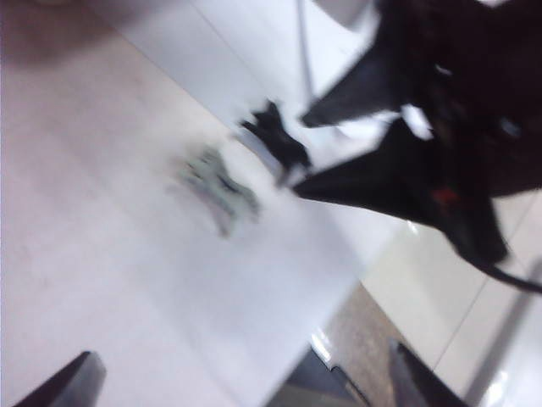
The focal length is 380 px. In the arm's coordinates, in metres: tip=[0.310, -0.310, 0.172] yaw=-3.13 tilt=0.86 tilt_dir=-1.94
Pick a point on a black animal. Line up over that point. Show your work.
Black animal: pixel (289, 152)
Spot straight below the gripper: (162, 331)
Error right in the image ≈ 0.074 m
Error up in the image ≈ 0.121 m
Image right, in the arm's axes = (cos(yaw), sin(yaw)) = (cos(-3.13), sin(-3.13)) = (-1.000, -0.012)
Image up, in the arm's axes = (-sin(yaw), cos(yaw)) = (0.012, -1.000)
Move = error right × image right + error up × image up = 0.074 × (-1.000, -0.012) + 0.121 × (0.012, -1.000) = (-0.073, -0.122) m
Target = tip + move = (0.310, -0.310) + (-0.073, -0.122) = (0.237, -0.432) m
Distance to move = √((-0.073)² + (-0.122)²) = 0.142 m
Lined up already (within 0.02 m)? 0.142 ≥ 0.02, so no
